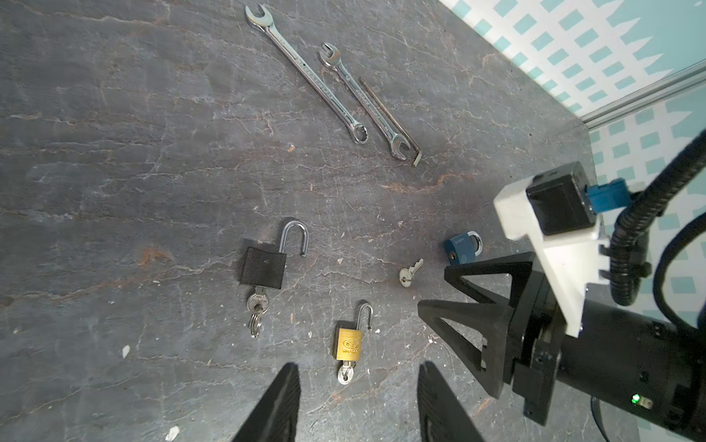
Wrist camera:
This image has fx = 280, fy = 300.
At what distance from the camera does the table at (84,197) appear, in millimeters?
That's 186 mm.
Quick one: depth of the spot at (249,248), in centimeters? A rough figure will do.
22 cm from the camera.
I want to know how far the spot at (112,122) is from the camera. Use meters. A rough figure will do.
Looks like 0.20 m.
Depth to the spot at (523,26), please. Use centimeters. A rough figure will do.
It's roughly 52 cm from the lens.
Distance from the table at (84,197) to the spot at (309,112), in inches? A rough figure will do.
Around 8 in.
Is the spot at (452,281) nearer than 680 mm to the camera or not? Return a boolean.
True
